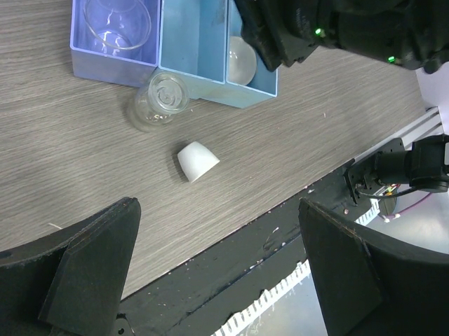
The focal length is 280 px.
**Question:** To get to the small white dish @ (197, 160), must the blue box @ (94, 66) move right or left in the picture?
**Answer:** right

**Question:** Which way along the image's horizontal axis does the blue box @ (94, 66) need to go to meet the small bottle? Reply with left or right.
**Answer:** right

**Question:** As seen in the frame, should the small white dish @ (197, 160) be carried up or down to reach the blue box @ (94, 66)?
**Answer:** up

